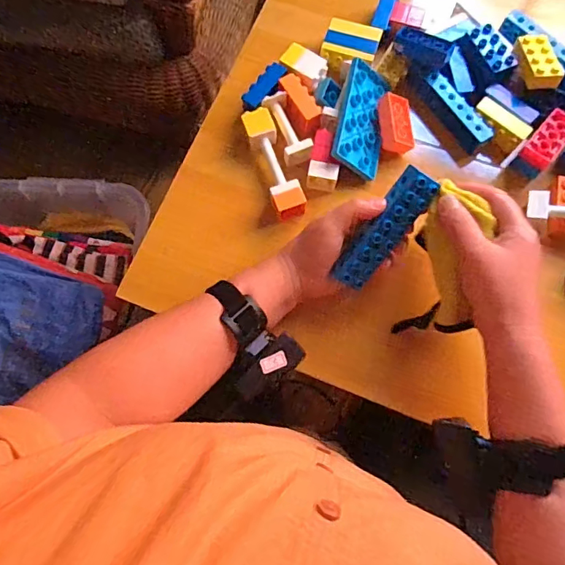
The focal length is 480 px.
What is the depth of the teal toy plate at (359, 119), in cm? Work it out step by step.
Opposite edges: (369, 64), (353, 173)
Real size ≈ 12.6 cm
Size in the image = √((369 - 353)² + (173 - 64)²) = 110 px
Depth = focal length × real size / size in the image = 480 × 12.6 / 110 = 55.0 cm
